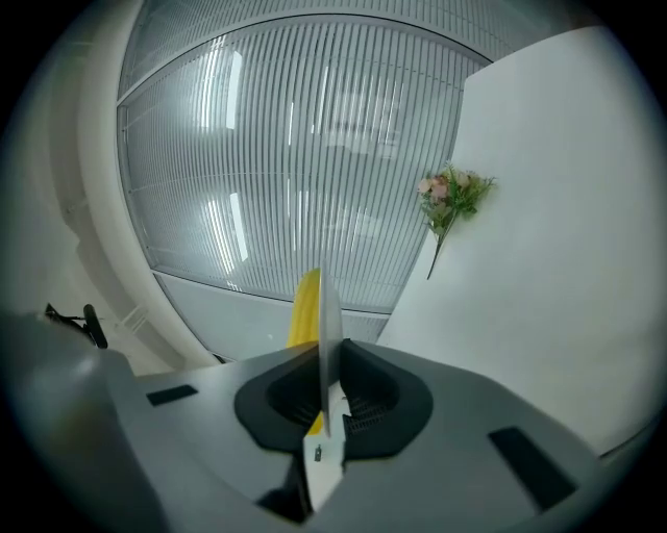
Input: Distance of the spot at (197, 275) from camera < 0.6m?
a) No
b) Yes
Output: a)
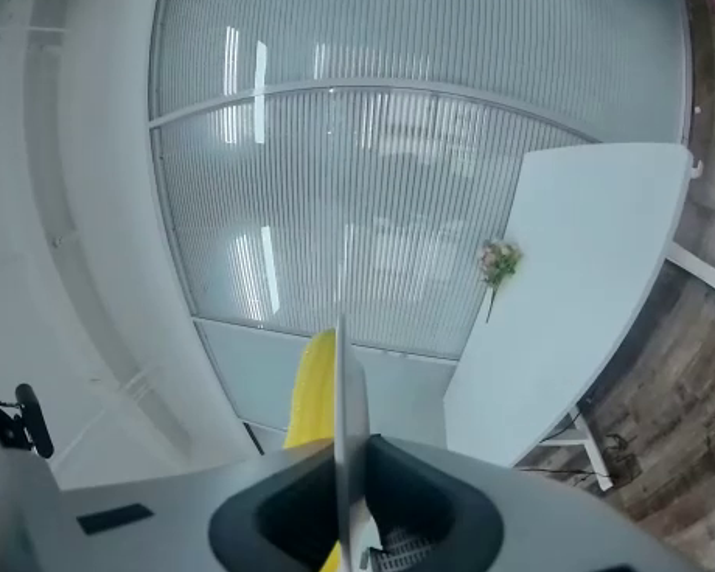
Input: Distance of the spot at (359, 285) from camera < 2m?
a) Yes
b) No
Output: a)
